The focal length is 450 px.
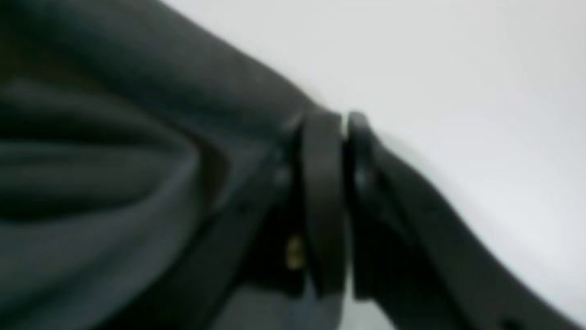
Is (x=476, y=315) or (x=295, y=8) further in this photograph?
(x=295, y=8)

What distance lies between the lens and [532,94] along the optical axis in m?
0.12

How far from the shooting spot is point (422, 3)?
0.11 m

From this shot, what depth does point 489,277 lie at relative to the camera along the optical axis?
2.52 inches

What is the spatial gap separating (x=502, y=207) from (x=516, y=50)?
0.04 meters

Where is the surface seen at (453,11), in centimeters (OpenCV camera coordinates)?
(4.2, -4.0, 11.4)

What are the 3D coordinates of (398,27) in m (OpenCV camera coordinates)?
(0.028, -0.036, 0.114)

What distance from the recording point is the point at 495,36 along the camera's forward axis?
11.6 cm

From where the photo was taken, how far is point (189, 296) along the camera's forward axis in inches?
2.54

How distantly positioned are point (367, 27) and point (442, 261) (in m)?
0.07

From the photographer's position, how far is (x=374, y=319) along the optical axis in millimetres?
124

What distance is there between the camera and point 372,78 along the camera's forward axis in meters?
0.12

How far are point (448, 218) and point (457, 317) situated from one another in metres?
0.02

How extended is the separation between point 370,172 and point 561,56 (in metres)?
0.07

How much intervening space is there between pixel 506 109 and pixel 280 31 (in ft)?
0.21

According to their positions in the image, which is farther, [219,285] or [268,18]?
[268,18]

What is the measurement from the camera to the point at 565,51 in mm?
117

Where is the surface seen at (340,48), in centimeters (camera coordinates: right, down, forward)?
(1.2, -3.0, 11.4)

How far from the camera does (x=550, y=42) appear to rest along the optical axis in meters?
0.12

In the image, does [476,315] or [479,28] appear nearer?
[476,315]
